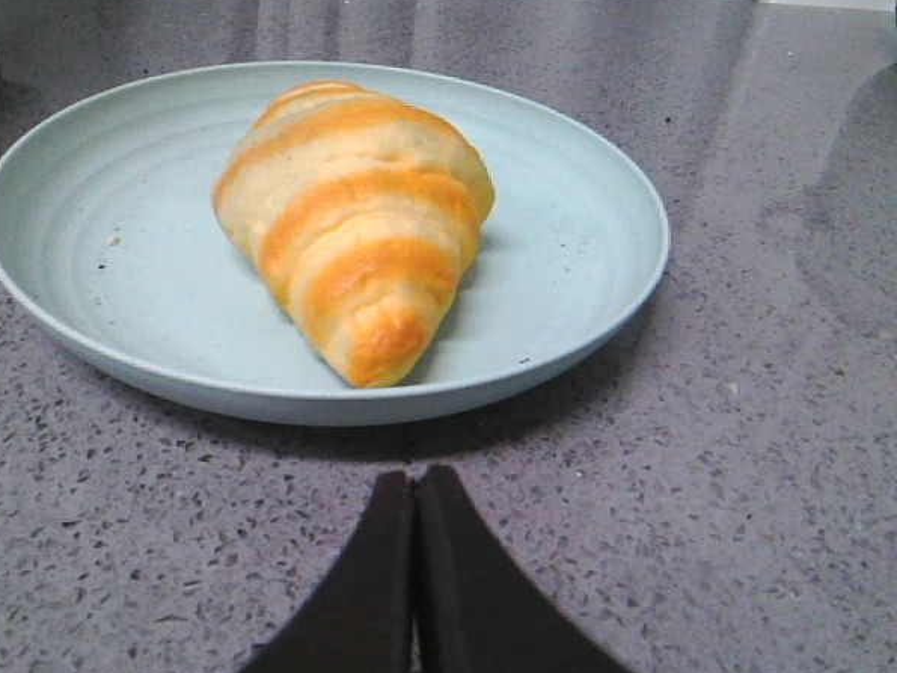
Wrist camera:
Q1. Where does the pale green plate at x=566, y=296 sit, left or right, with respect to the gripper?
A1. right

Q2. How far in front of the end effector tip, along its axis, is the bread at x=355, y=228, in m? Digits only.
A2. 0.09

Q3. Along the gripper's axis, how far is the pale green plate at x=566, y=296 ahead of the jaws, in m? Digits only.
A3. 0.12

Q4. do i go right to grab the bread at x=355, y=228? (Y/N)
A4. N.

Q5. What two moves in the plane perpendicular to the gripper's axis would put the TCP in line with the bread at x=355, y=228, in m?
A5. left: 0.02 and up: 0.03

